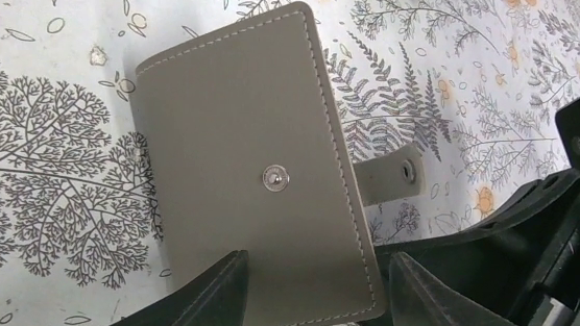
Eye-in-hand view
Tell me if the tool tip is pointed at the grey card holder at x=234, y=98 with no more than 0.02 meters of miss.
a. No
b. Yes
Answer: a
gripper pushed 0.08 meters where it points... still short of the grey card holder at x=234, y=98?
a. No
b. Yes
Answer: a
